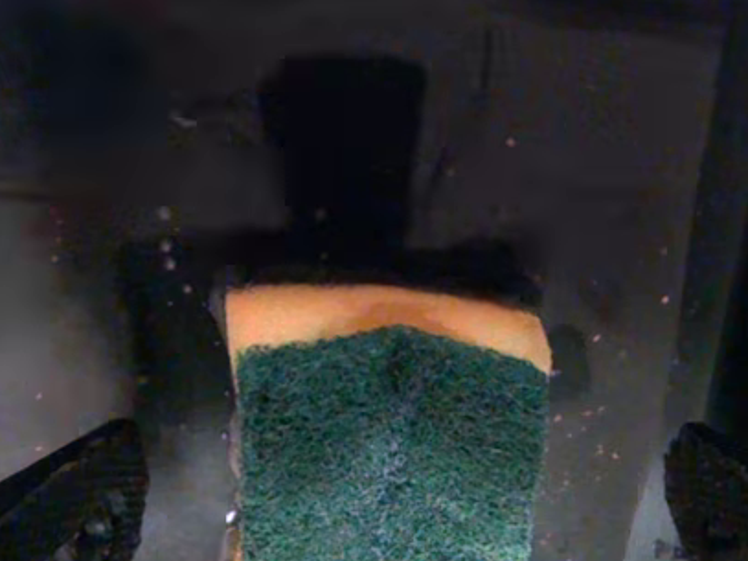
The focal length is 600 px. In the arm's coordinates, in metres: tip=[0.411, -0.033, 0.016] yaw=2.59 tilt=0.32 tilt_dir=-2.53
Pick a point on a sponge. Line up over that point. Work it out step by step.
Sponge: at (392, 414)
Spot straight below the gripper: (401, 454)
Gap right in the image ~ -0.002 m
Gap up in the image ~ 0.009 m
Image right, in the arm's axes = (cos(yaw), sin(yaw)) = (cos(2.59), sin(2.59)) = (-0.852, 0.524)
Image up, in the arm's axes = (-sin(yaw), cos(yaw)) = (-0.524, -0.852)
Move = gap right * image right + gap up * image up = -0.002 * (-0.852, 0.524) + 0.009 * (-0.524, -0.852) = (-0.003, -0.009) m
New position = tip + move = (0.411, -0.033) + (-0.003, -0.009) = (0.408, -0.042) m
Distance to move = sqrt((-0.003)**2 + (-0.009)**2) = 0.009 m
Already lined up (within 0.02 m)? 0.009 < 0.02, so yes
